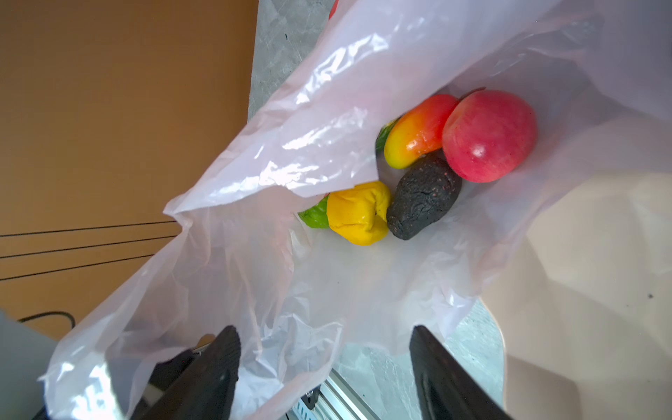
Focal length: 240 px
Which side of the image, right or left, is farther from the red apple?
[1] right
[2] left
[2] left
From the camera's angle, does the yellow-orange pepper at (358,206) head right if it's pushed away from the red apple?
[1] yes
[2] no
[2] no
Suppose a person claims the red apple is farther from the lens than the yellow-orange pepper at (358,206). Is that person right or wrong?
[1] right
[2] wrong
[2] wrong
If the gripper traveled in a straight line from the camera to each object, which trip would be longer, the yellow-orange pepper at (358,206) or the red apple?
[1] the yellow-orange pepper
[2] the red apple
[1] the yellow-orange pepper
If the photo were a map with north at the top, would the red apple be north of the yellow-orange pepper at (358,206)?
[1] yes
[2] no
[1] yes
